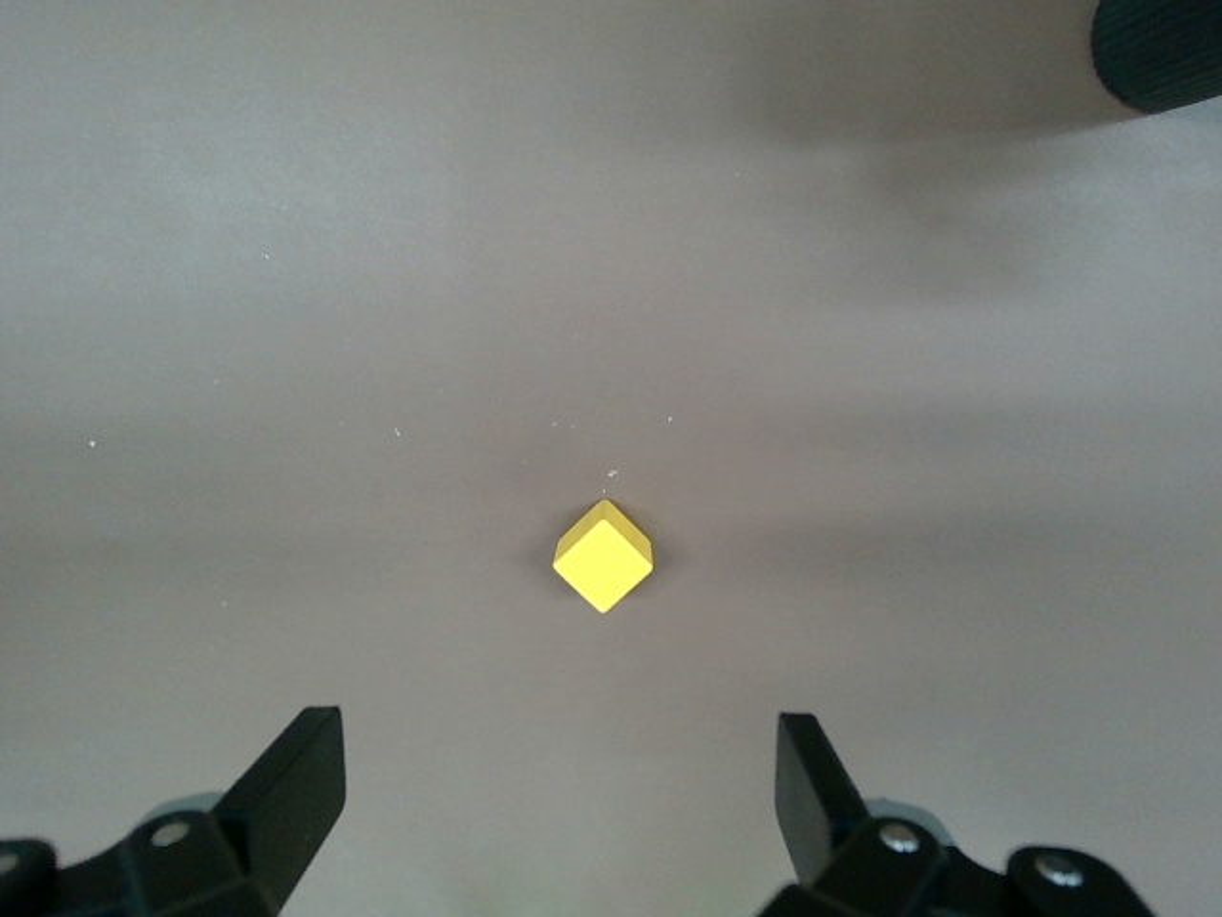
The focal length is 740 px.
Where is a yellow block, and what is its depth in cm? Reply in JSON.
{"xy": [604, 554], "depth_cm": 49.0}
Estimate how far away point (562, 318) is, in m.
0.505
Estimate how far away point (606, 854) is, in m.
0.615
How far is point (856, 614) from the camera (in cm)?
55.6
